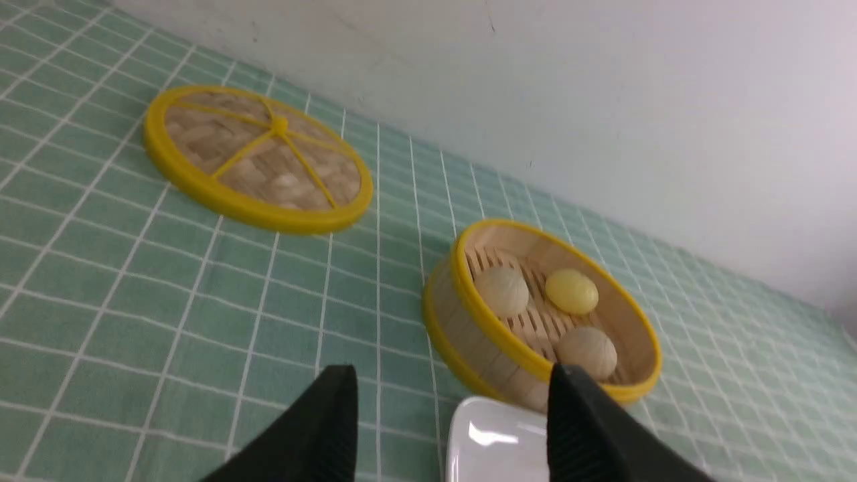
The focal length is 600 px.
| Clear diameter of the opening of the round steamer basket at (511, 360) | 21 cm |
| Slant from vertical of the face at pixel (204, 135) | 74 deg |
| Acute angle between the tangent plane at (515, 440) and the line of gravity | 71 deg |
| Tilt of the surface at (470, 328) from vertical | 2 deg |
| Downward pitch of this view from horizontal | 30 deg |
